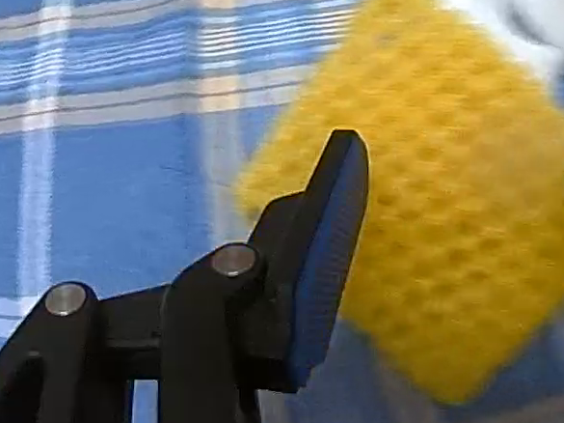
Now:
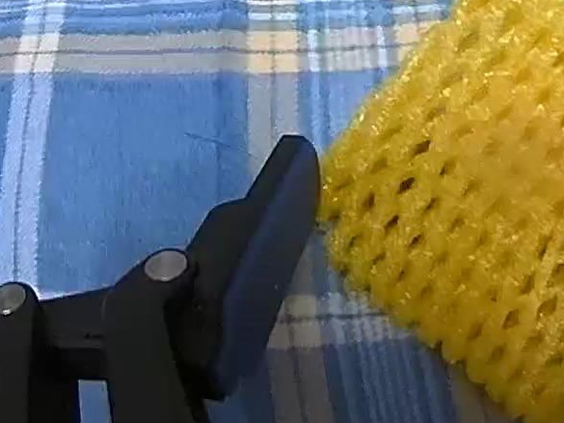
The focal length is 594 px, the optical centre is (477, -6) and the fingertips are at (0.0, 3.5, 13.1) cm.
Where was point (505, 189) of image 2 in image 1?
[394, 191]
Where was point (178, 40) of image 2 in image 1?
[149, 91]
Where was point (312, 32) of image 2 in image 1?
[253, 74]
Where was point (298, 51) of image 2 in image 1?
[242, 91]
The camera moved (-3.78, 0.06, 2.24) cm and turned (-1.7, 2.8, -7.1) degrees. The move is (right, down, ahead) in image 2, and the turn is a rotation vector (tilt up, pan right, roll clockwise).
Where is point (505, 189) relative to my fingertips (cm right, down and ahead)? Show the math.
In image 1: (394, 191)
Lens distortion: small
Corrected for the turn = (394, 191) rotated by (1.7, -2.8, 7.1) degrees = (342, 160)
Parallax in x = 342 − 505 = -163 px
Pixels from centre = 342 − 477 = -135 px
Depth = (focal length × move right − pixels from centre × move ahead) / parallax = (594 × (-3.78) − (-135) × 2.24) / (-163) = (-2245.32 − (-302.4)) / (-163) = -1942.92 / (-163) = 11.9 cm
Right of the camera ≈ 0.6 cm
Down from the camera ≈ 4.1 cm
Offset = (right, down, depth) − fingertips = (0.6, 4.1, 11.9) − (0.0, 3.5, 13.1) = (0.6, 0.6, -1.2) cm
Between the fingers? yes
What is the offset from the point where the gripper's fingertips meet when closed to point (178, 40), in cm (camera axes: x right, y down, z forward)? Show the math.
In image 1: (149, 91)
Lens distortion: too large to triangulate
Estimated depth ≈ 13.7 cm
Right of the camera ≈ -7.6 cm
Down from the camera ≈ 1.2 cm
Offset = (right, down, depth) − fingertips = (-7.6, 1.2, 13.7) − (0.0, 3.5, 13.1) = (-7.6, -2.3, 0.6) cm
Between the fingers? no
